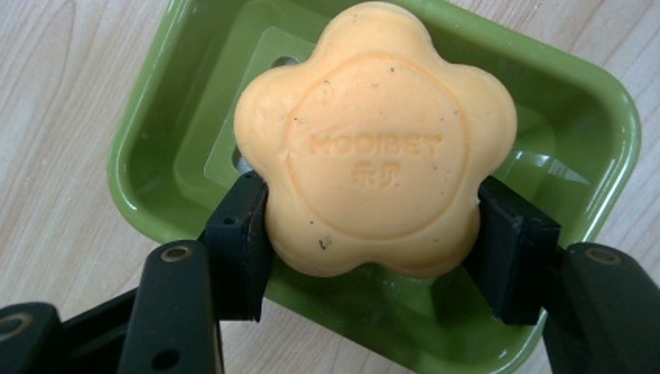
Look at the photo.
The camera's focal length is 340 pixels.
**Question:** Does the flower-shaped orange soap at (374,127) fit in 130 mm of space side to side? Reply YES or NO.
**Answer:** YES

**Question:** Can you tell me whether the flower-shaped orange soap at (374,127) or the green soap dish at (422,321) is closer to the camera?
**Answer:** flower-shaped orange soap

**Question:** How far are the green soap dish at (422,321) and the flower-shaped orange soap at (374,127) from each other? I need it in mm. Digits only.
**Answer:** 67

